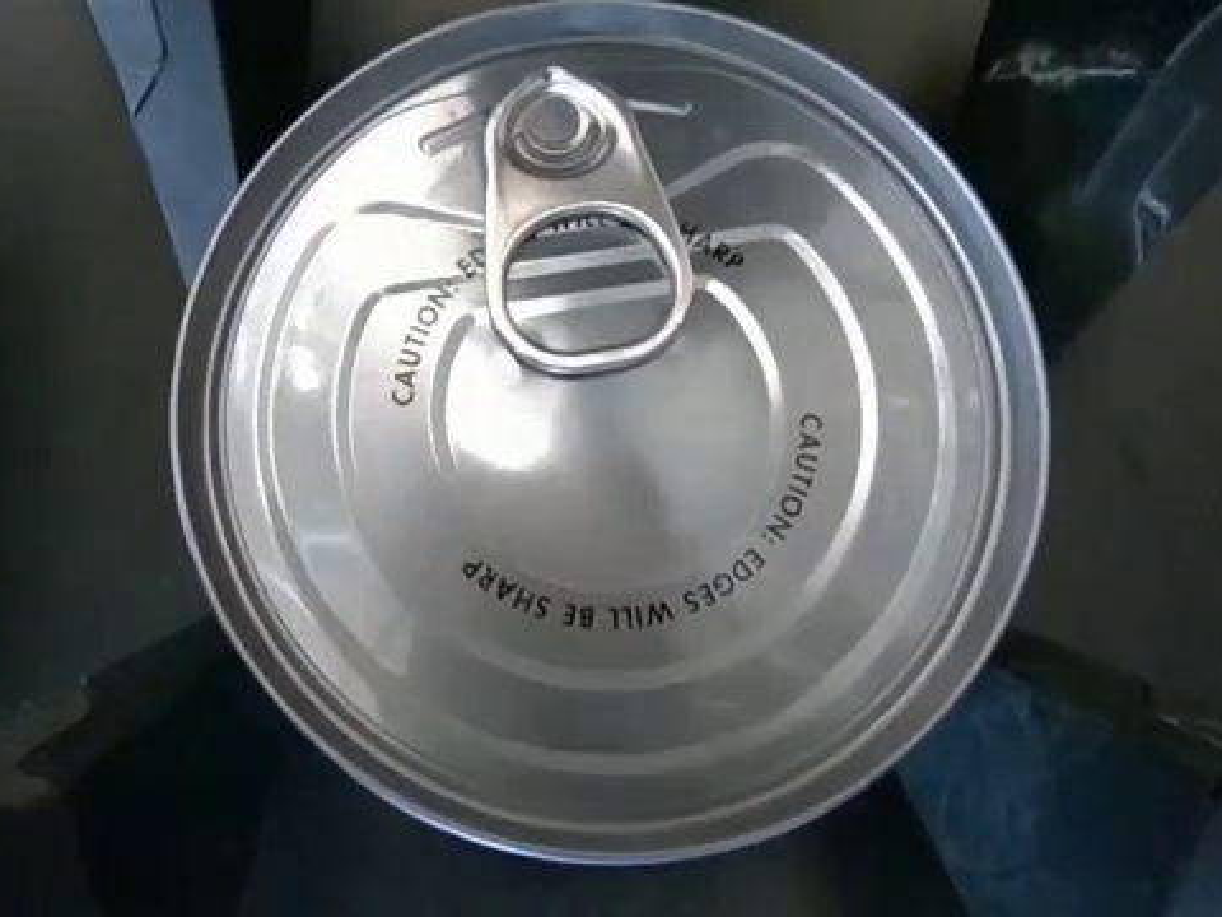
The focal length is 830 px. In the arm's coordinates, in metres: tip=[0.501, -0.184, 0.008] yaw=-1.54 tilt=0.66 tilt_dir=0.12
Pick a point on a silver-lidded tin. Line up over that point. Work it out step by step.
Silver-lidded tin: at (612, 487)
Spot straight below the gripper: (584, 609)
Error right in the image: about 0.002 m
Error up in the image: about 0.008 m
Image right, in the arm's axes = (cos(yaw), sin(yaw)) = (cos(-1.54), sin(-1.54)) = (0.031, -1.000)
Image up, in the arm's axes = (-sin(yaw), cos(yaw)) = (1.000, 0.031)
Move = error right * image right + error up * image up = 0.002 * (0.031, -1.000) + 0.008 * (1.000, 0.031) = (0.008, -0.002) m
Goal = tip + move = (0.501, -0.184) + (0.008, -0.002) = (0.509, -0.186) m
Length of the move = sqrt(0.008^2 + (-0.002)^2) = 0.008 m
Lined up before the move (within 0.02 m)? 0.008 < 0.02, so yes
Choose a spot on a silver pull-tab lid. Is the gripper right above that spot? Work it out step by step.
Silver pull-tab lid: at (566, 156)
Spot straight below the gripper: (584, 609)
Error right in the image: about -0.001 m
Error up in the image: about 0.040 m
Image right, in the arm's axes = (cos(yaw), sin(yaw)) = (cos(-1.54), sin(-1.54)) = (0.031, -1.000)
Image up, in the arm's axes = (-sin(yaw), cos(yaw)) = (1.000, 0.031)
Move = error right * image right + error up * image up = -0.001 * (0.031, -1.000) + 0.040 * (1.000, 0.031) = (0.040, 0.002) m
Goal = tip + move = (0.501, -0.184) + (0.040, 0.002) = (0.541, -0.182) m
Length of the move = sqrt(0.040^2 + 0.002^2) = 0.040 m
Lined up (within 0.02 m)? 0.040 >= 0.02, so no
